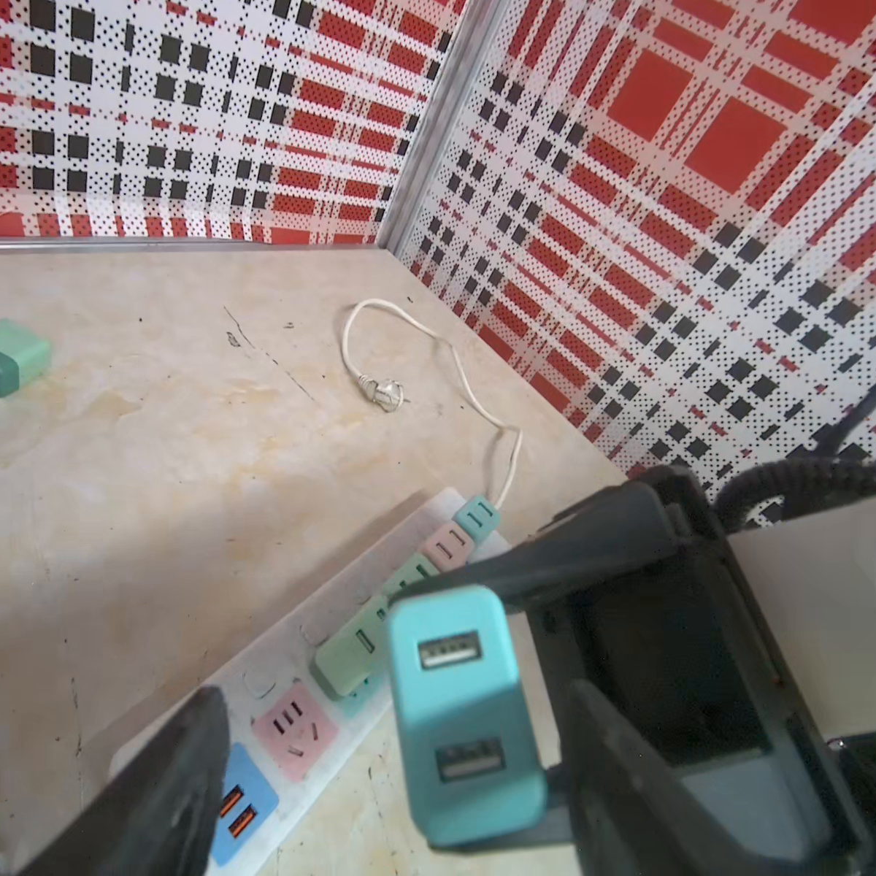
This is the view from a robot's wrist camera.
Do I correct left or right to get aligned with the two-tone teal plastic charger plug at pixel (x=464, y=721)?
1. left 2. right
2
